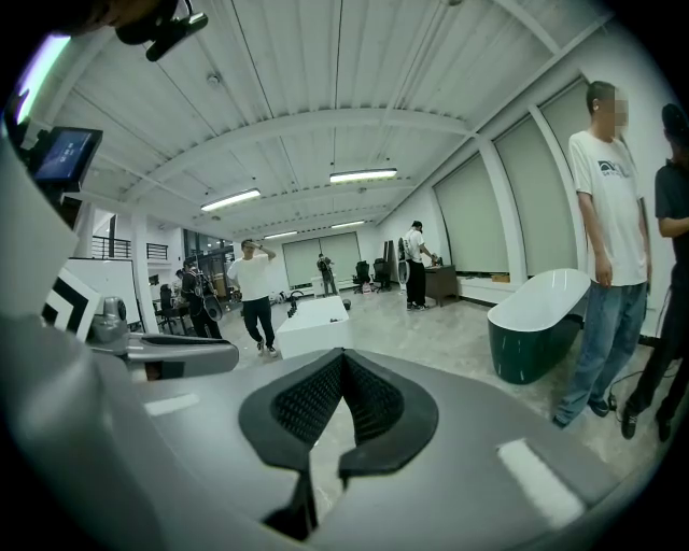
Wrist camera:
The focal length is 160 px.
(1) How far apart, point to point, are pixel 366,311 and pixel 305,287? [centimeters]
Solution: 251.2
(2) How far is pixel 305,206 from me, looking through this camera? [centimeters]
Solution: 406.4
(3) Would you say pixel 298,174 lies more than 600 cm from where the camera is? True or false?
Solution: False.
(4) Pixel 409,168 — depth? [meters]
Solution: 2.934
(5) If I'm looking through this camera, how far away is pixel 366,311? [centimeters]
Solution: 349.6
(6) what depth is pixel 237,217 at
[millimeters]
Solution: 3704
